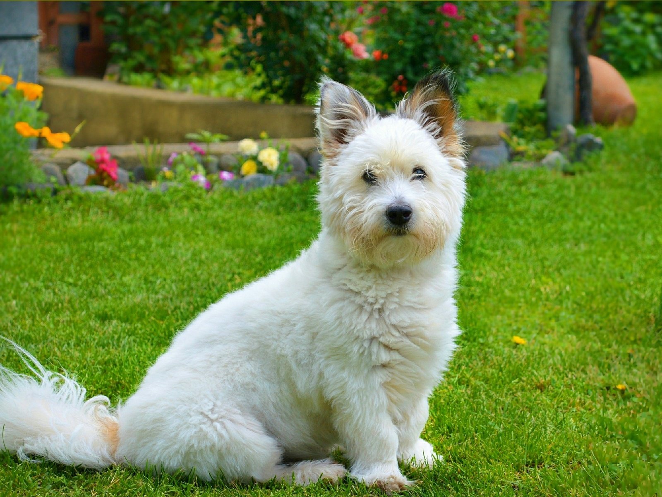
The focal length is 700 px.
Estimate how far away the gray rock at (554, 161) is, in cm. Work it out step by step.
Edges: (540, 162), (568, 162)
True span ~ 30.6 cm
Apparent span = 568 - 540 = 28 px
Depth = focal length * true span / apparent span = 700 * 30.6 / 28 = 765.0 cm
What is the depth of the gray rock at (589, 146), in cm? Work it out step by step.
Edges: (575, 147), (603, 147)
True span ~ 31.9 cm
Apparent span = 603 - 575 = 28 px
Depth = focal length * true span / apparent span = 700 * 31.9 / 28 = 797.5 cm
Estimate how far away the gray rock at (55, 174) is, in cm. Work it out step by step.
Edges: (44, 163), (65, 185)
True span ~ 28.3 cm
Apparent span = sqrt((65 - 44)**2 + (185 - 163)**2) = 30 px
Depth = focal length * true span / apparent span = 700 * 28.3 / 30 = 660.3 cm
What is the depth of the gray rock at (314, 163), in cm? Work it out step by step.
Edges: (316, 148), (311, 170)
True span ~ 22.6 cm
Apparent span = sqrt((316 - 311)**2 + (170 - 148)**2) = 23 px
Depth = focal length * true span / apparent span = 700 * 22.6 / 23 = 687.8 cm
